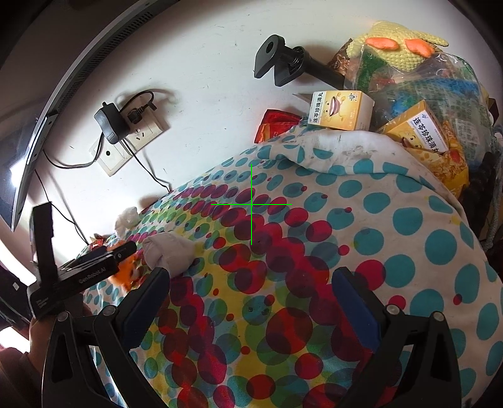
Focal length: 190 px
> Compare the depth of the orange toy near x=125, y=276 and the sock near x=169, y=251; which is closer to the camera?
The sock.
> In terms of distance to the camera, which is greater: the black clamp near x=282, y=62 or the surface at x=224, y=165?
The surface at x=224, y=165.
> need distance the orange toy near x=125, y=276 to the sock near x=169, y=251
11.4 centimetres.
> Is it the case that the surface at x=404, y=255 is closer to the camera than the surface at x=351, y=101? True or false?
True.
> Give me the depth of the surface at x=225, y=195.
27.4 centimetres.
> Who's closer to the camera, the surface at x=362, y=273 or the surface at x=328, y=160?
The surface at x=362, y=273.
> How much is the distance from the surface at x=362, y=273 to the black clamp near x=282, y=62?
30.1 centimetres.
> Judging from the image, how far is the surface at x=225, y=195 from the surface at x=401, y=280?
23.6 centimetres.
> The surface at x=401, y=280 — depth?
9.2 centimetres.
